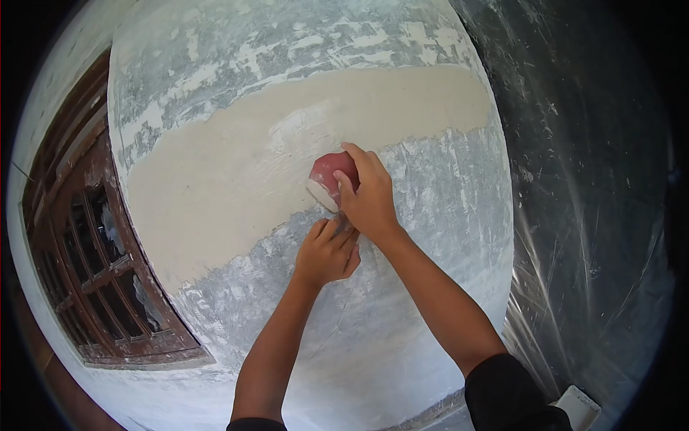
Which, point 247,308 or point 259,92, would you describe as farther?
point 247,308

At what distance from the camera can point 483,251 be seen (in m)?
0.495

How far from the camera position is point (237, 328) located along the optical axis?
395mm

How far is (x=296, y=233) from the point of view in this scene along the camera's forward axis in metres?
0.382

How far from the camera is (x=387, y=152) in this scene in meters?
0.385

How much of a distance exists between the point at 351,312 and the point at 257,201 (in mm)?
295

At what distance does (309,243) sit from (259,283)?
5.45 inches

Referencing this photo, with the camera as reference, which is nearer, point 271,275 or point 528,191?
point 271,275

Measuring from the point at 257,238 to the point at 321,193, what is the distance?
139 mm

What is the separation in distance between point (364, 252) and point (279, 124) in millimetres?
281

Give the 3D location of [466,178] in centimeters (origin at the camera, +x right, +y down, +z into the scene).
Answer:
(27.5, -9.4, 43.5)

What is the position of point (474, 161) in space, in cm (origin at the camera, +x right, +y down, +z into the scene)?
(30.0, -13.7, 42.9)

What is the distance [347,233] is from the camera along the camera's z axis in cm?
36.7

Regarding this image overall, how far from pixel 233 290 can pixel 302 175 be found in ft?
0.842

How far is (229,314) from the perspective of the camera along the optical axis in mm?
384

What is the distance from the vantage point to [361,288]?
43.4 cm

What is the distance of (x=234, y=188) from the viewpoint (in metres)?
0.340

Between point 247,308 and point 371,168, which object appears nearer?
point 371,168

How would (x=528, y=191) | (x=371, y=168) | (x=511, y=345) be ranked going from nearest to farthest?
(x=371, y=168) → (x=528, y=191) → (x=511, y=345)

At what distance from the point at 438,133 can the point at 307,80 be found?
0.274 metres

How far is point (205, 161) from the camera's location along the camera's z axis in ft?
1.039

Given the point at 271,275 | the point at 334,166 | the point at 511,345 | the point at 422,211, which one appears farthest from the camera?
the point at 511,345

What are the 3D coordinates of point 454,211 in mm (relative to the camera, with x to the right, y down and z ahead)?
(244, -20, 446)
